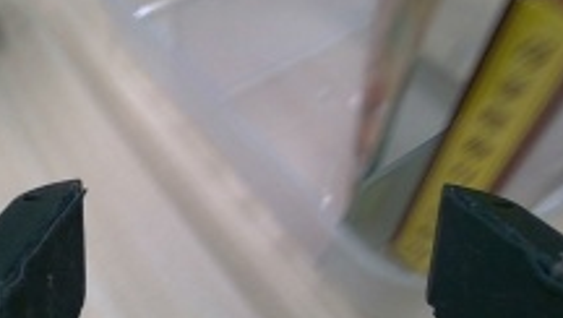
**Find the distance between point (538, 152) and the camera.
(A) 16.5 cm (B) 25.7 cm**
(A) 16.5 cm

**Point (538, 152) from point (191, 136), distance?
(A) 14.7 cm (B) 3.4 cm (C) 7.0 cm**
(A) 14.7 cm

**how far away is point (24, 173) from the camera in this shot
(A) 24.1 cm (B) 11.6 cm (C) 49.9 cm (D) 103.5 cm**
(A) 24.1 cm

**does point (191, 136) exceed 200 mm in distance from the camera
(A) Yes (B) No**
(A) Yes

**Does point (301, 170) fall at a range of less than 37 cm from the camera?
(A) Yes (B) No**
(A) Yes

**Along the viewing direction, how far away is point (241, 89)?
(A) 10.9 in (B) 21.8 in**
(A) 10.9 in

